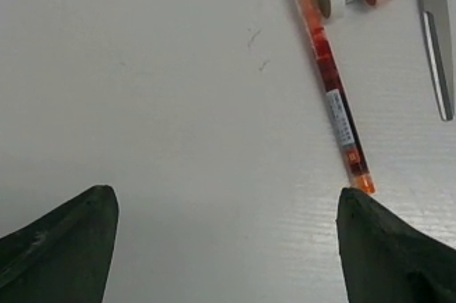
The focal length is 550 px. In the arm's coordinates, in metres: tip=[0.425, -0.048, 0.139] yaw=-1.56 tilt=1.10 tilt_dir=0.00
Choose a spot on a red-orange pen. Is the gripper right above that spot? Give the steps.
Red-orange pen: pixel (339, 109)
Going straight down, the gripper lands at: (227, 224)
Gap right in the image ~ 0.059 m
Gap up in the image ~ 0.059 m
Image right, in the arm's axes = (cos(yaw), sin(yaw)) = (cos(-1.56), sin(-1.56)) = (0.011, -1.000)
Image up, in the arm's axes = (-sin(yaw), cos(yaw)) = (1.000, 0.011)
Move = gap right * image right + gap up * image up = 0.059 * (0.011, -1.000) + 0.059 * (1.000, 0.011) = (0.060, -0.058) m
New position = tip + move = (0.425, -0.048) + (0.060, -0.058) = (0.485, -0.106) m
Distance to move = sqrt(0.060**2 + (-0.058)**2) = 0.083 m
Lined up (within 0.02 m)? 0.083 >= 0.02, so no
